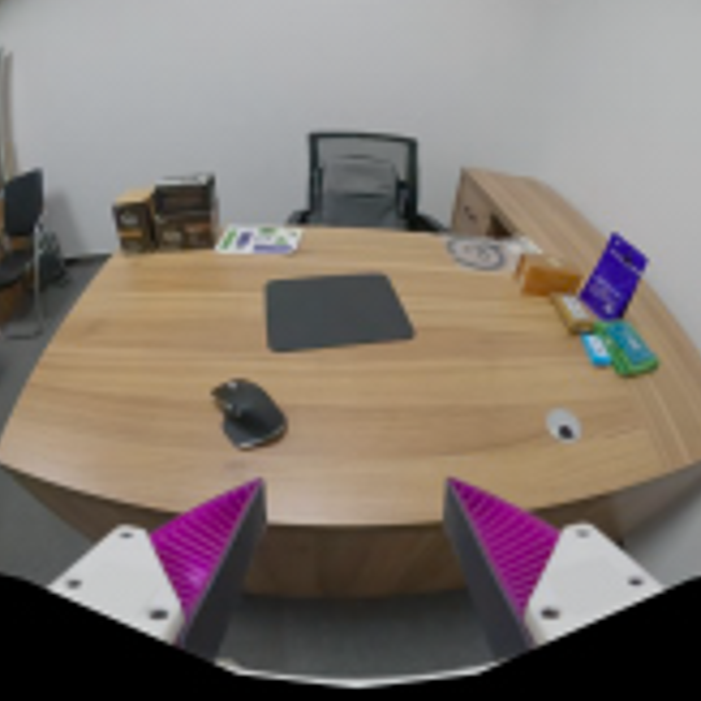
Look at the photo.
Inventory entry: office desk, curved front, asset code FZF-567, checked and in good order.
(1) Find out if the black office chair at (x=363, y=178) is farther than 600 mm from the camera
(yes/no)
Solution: Yes
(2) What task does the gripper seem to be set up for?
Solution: Possibly moving the mouse onto the pad
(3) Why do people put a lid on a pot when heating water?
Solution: A lid keeps the heat in, so the water boils sooner.
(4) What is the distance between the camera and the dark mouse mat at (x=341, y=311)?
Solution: 693 mm
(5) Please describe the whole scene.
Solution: A gripper with two magenta-ridged fingers faces a curved desk in a room with plain pale walls. A computer mouse and a dark pad are on the desk, with small boxes and packets towards the left and right sides. A dark mesh-backed chair stands behind the desk.
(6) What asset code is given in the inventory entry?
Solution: FZF-567
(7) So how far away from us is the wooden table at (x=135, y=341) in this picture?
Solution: 601 mm
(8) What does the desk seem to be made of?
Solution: It seems to be made of wood or a wood-look board.
